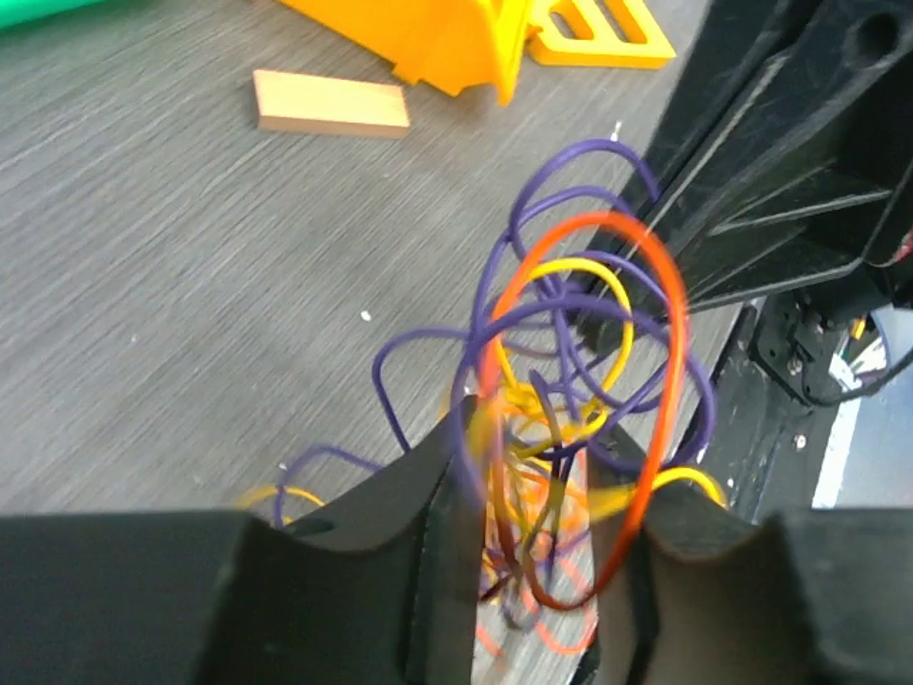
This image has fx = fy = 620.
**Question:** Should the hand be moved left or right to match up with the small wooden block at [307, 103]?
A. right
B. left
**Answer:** B

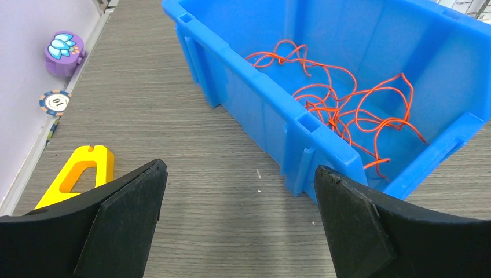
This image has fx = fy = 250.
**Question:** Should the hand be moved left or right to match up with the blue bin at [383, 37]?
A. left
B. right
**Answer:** B

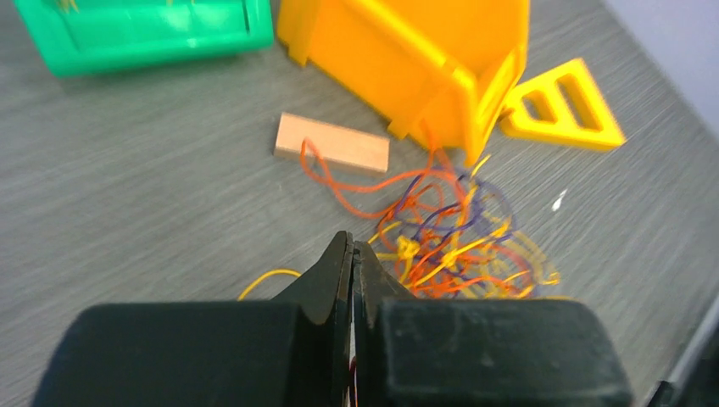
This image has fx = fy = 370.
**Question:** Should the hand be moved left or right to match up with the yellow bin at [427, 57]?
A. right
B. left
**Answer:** A

